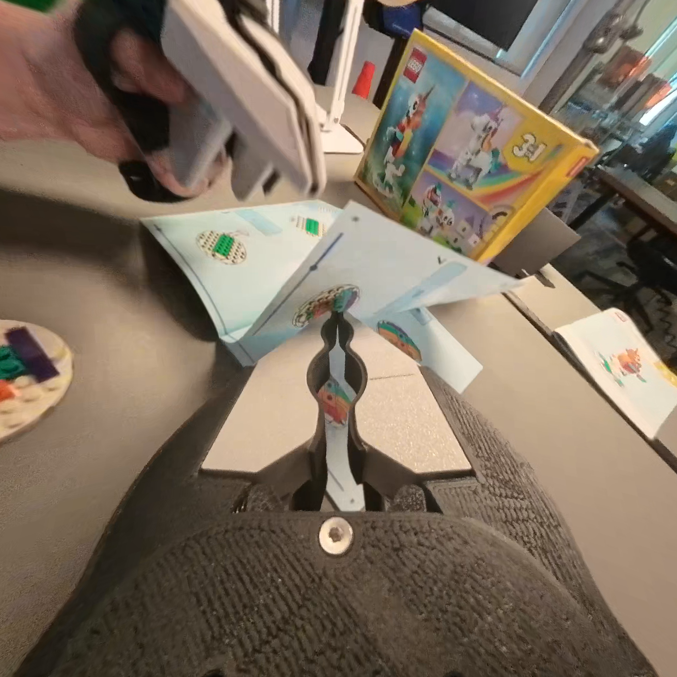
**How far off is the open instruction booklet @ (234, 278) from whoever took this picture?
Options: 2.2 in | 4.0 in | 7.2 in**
7.2 in

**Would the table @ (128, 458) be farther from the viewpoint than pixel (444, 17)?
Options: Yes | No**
No

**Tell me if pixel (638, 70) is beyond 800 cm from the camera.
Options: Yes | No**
No

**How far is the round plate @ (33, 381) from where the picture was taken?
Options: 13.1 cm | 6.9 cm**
13.1 cm

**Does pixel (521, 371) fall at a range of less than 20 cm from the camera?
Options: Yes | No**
No

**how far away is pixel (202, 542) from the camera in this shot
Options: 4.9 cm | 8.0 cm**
4.9 cm

